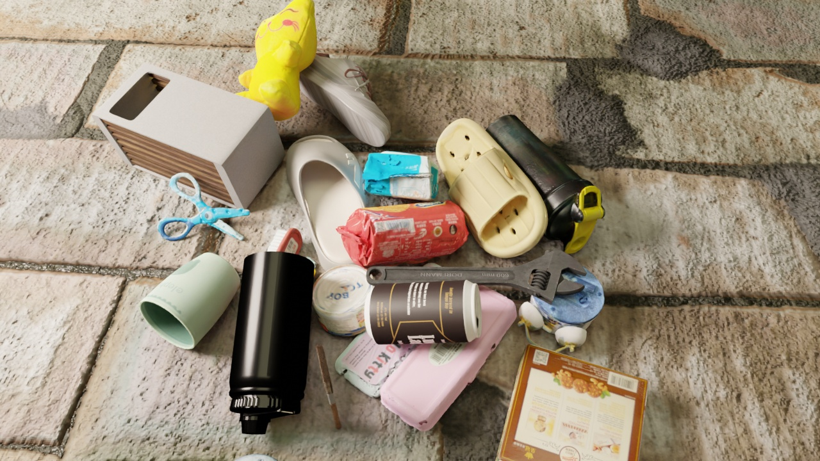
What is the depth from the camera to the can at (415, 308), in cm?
68.9
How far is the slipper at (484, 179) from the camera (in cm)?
82.4
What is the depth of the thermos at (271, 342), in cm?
68.6
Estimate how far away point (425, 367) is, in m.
0.710
